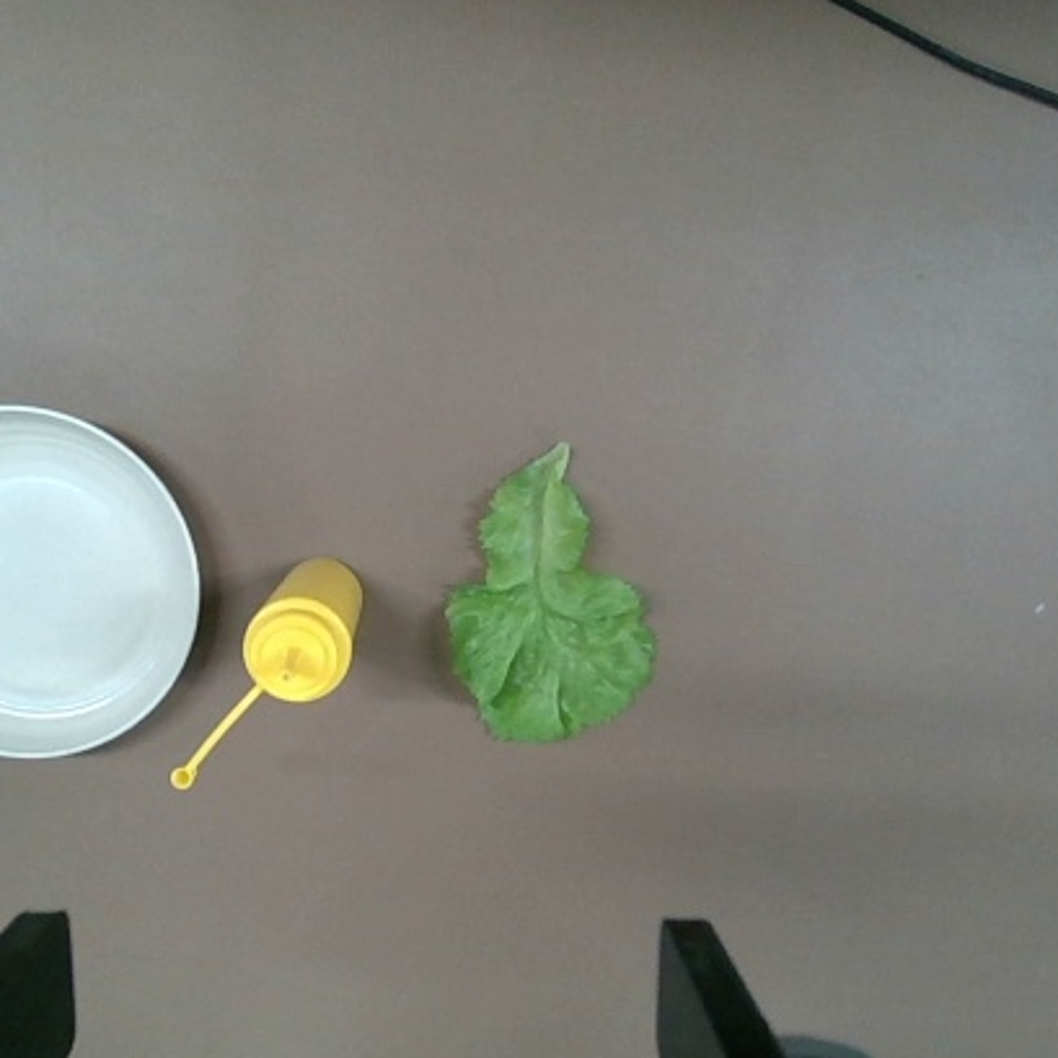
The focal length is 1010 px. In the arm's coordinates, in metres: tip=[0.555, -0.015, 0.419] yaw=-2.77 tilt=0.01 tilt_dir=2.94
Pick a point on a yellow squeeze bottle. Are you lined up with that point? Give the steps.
Yellow squeeze bottle: at (298, 637)
Where the gripper would land: (407, 591)
Offset right in the image ≈ -0.045 m
Offset up in the image ≈ 0.001 m
Image right, in the arm's axes = (cos(yaw), sin(yaw)) = (cos(-2.77), sin(-2.77)) = (-0.932, -0.363)
Image up, in the arm's axes = (-sin(yaw), cos(yaw)) = (0.363, -0.932)
Move = offset right × image right + offset up × image up = -0.045 × (-0.932, -0.363) + 0.001 × (0.363, -0.932) = (0.042, 0.015) m
New position = tip + move = (0.555, -0.015) + (0.042, 0.015) = (0.597, 0.000) m
Distance to move = √(0.042² + 0.015²) = 0.045 m
Lined up (within 0.02 m)? 0.045 ≥ 0.02, so no
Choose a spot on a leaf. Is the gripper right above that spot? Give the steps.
Leaf: at (552, 637)
Where the gripper would land: (407, 591)
Offset right in the image ≈ 0.082 m
Offset up in the image ≈ -0.027 m
Image right, in the arm's axes = (cos(yaw), sin(yaw)) = (cos(-2.77), sin(-2.77)) = (-0.932, -0.363)
Image up, in the arm's axes = (-sin(yaw), cos(yaw)) = (0.363, -0.932)
Move = offset right × image right + offset up × image up = 0.082 × (-0.932, -0.363) + (-0.027) × (0.363, -0.932) = (-0.086, -0.005) m
New position = tip + move = (0.555, -0.015) + (-0.086, -0.005) = (0.469, -0.020) m
Distance to move = √((-0.086)² + (-0.005)²) = 0.086 m
Lined up (within 0.02 m)? 0.086 ≥ 0.02, so no
